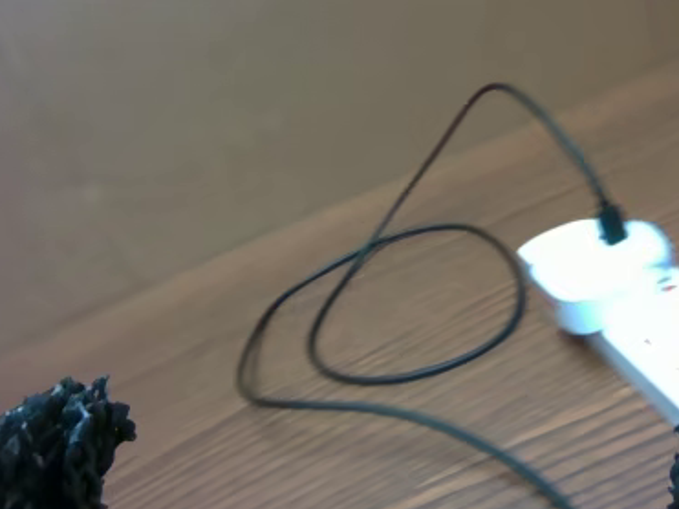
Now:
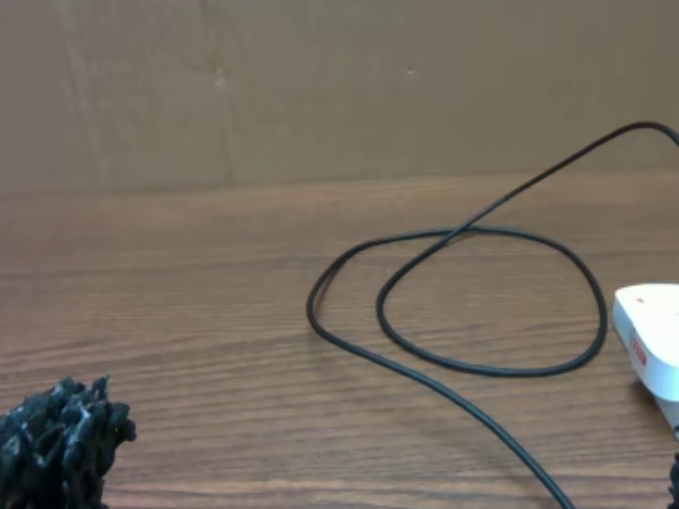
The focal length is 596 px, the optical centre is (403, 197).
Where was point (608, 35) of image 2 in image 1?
[441, 15]
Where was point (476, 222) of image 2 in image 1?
[382, 233]
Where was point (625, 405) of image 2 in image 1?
[559, 353]
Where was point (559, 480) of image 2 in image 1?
[517, 452]
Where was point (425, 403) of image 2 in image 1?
[377, 428]
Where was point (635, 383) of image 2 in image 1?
[559, 329]
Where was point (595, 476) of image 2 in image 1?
[549, 432]
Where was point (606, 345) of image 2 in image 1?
[529, 302]
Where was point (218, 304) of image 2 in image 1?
[154, 412]
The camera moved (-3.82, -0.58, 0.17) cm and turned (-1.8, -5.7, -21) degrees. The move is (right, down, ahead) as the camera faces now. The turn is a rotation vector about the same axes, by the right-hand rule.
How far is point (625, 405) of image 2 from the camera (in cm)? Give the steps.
Match in image 1: (559, 353)
Lens distortion: small
Corrected for the turn = (559, 353) rotated by (1.8, 5.7, 21) degrees = (556, 394)
Disparity in x = 556 − 625 = -69 px
Pixels from centre = 556 − 403 = 153 px
Depth = (focal length × move right − pixels from centre × move ahead) / disparity = (596 × (-3.82) − 153 × 0.17) / (-69) = (-2276.72 − 26.01) / (-69) = -2302.73 / (-69) = 33.4 cm
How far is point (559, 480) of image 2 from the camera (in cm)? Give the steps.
Match in image 1: (517, 452)
Lens distortion: small
Corrected for the turn = (517, 452) rotated by (1.8, 5.7, 21) degrees = (479, 469)
Disparity in x = 479 − 559 = -80 px
Pixels from centre = 479 − 403 = 76 px
Depth = (focal length × move right − pixels from centre × move ahead) / disparity = (596 × (-3.82) − 76 × 0.17) / (-80) = (-2276.72 − 12.92) / (-80) = -2289.64 / (-80) = 28.6 cm
